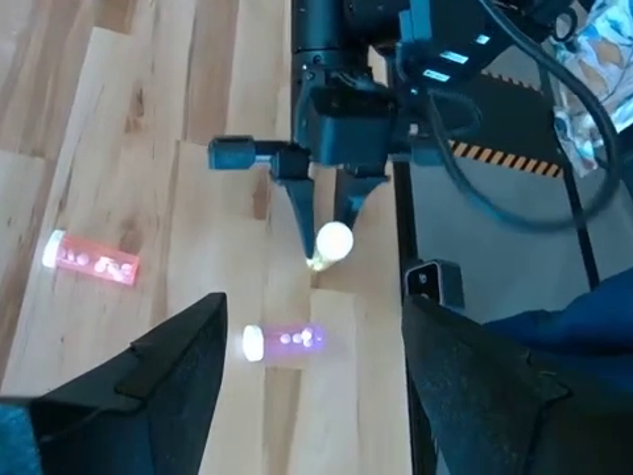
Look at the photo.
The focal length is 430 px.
The vertical direction in the picture that takes the pink bottle seen at (75, 255) to the white cap seen at (251, 337) is down.
To align with the gripper, the pink bottle seen at (75, 255) must be shifted in the image frame to the right.
In this photo, the way the white cap seen at (251, 337) must go, left or right, to reach the pink bottle seen at (75, 255) is left.
